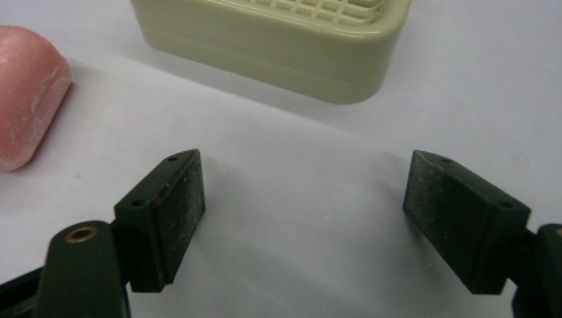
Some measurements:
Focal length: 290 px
Input: How far off is the soap dish at pixel <279, 45> from whoever took this picture?
(A) 163 mm
(B) 110 mm
Output: B
Input: How far back from the spot at <491, 288> is the spot at <72, 121> along the optical axis?
(A) 55 mm
(B) 27 mm
Output: A
Input: i need the depth for the spot at <561, 141>
(A) 117 mm
(B) 73 mm
Output: A
Input: Could you work out the distance between the soap dish at pixel <279, 45> and the spot at <561, 141>?
(A) 29 mm
(B) 121 mm
(C) 59 mm
Output: B
Input: Let me know the depth of the spot at <191, 164>.
(A) 42 mm
(B) 163 mm
(C) 321 mm
(D) 83 mm
Output: D
Input: Looking at this photo, what's the depth of the spot at <13, 106>?
(A) 47 mm
(B) 98 mm
(C) 22 mm
(D) 11 mm
Output: B
Input: Estimate the camera's range to the spot at <275, 127>.
(A) 198 mm
(B) 119 mm
(C) 331 mm
Output: B
